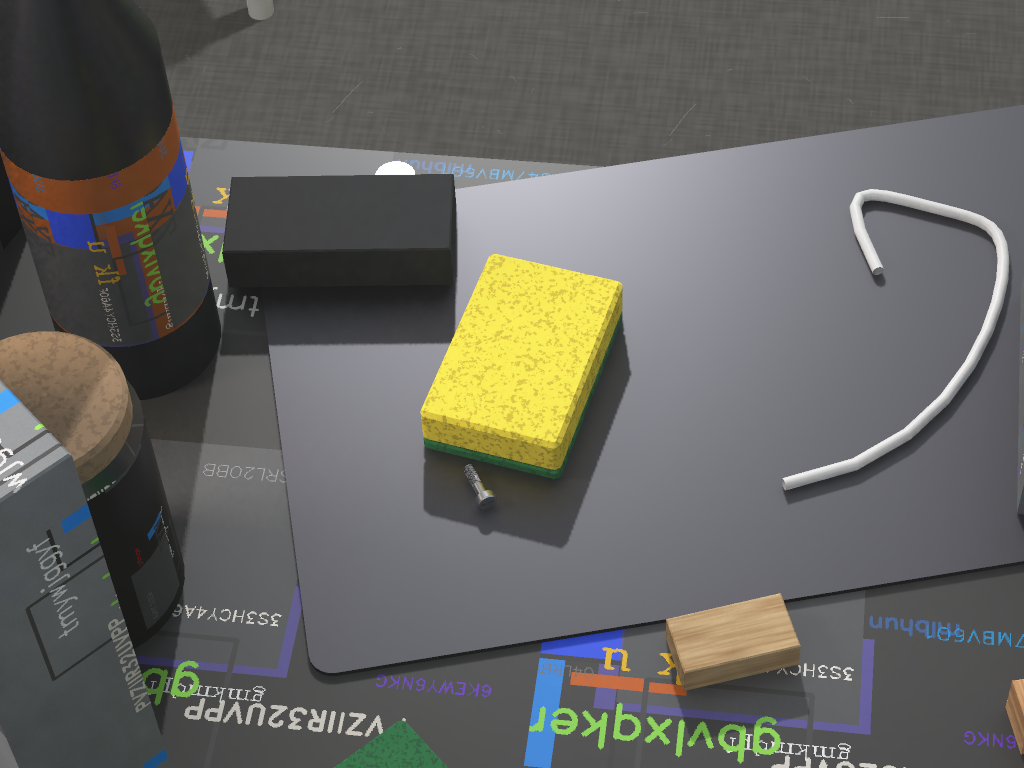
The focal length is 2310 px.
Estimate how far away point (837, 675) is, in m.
0.975
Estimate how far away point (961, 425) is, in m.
1.050
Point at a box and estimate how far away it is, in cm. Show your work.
Position in the image: (340, 230)
Edges: (225, 232), (455, 229)
Span in pixels = √((455 - 225)² + (232 - 229)²) = 230 px
Physical span ≈ 11.0 cm
Distance from the camera = focal length · physical span / span in pixels = 2310 · 11.0 / 230 = 110.5 cm
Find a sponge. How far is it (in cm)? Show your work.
Position in the image: (523, 366)
Edges: (453, 337), (593, 392)
Span in pixels = √((593 - 453)² + (392 - 337)²) = 150 px
Physical span ≈ 6.9 cm
Distance from the camera = focal length · physical span / span in pixels = 2310 · 6.9 / 150 = 106.3 cm
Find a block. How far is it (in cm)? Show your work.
Position in the image: (732, 642)
Edges: (672, 655), (793, 627)
Span in pixels = √((793 - 672)² + (655 - 627)²) = 124 px
Physical span ≈ 5.3 cm
Distance from the camera = focal length · physical span / span in pixels = 2310 · 5.3 / 124 = 98.7 cm
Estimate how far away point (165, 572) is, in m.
0.980
